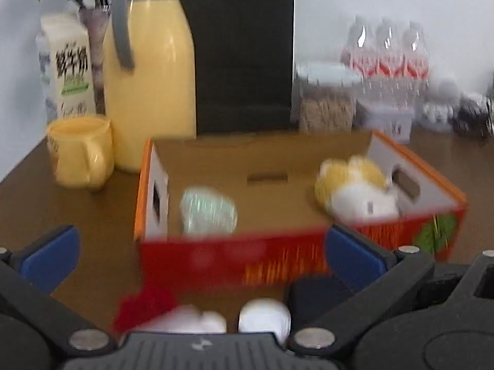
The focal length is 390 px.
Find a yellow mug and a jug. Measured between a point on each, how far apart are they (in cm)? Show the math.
Yellow mug: at (80, 147), depth ≈ 49.8 cm
Jug: at (147, 44), depth ≈ 51.0 cm
Offset across the image ≈ 16.4 cm
Depth offset = 51.0 − 49.8 = 1.2 cm
Straight-line distance = √(offset across the image² + depth offset²) = √(16.4² + 1.2²) = 16.4 cm
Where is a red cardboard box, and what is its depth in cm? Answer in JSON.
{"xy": [267, 173], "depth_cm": 53.7}
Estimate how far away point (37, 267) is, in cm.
10.5
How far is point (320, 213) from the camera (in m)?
0.455
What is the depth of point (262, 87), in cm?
66.8
